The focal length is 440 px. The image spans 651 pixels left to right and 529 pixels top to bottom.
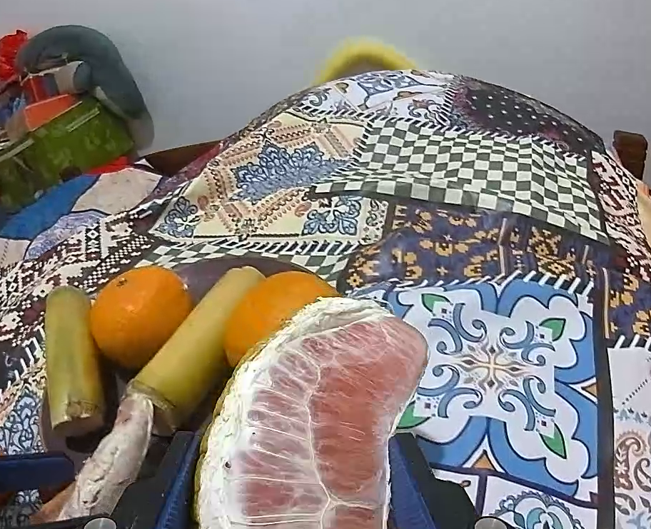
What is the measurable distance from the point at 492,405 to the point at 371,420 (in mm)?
103

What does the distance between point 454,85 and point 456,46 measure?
32.46 inches

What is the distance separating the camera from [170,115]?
1628 mm

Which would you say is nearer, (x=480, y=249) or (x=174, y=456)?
(x=174, y=456)

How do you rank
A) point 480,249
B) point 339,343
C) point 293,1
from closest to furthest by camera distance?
1. point 339,343
2. point 480,249
3. point 293,1

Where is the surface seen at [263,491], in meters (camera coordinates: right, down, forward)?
(-0.014, 0.051, 0.089)

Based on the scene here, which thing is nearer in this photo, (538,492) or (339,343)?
(339,343)

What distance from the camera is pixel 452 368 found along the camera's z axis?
0.709ft

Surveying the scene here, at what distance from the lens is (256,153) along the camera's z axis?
506mm

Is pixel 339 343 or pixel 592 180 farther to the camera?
pixel 592 180

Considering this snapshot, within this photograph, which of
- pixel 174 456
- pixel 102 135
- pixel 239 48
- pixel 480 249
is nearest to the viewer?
pixel 174 456

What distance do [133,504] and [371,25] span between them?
4.753 feet

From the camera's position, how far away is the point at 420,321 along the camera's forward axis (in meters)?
0.24

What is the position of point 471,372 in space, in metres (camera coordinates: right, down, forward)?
(0.076, 0.053, 0.213)

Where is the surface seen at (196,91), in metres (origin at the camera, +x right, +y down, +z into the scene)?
(-0.467, -0.672, 1.538)

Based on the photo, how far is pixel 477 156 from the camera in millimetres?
436

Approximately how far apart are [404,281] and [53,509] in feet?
0.79

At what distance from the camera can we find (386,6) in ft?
3.94

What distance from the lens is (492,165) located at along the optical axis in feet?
1.38

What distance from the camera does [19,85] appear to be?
1.39 m

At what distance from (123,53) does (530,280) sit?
5.732 feet

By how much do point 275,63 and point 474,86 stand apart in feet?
3.37

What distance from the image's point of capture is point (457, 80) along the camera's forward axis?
1.908ft
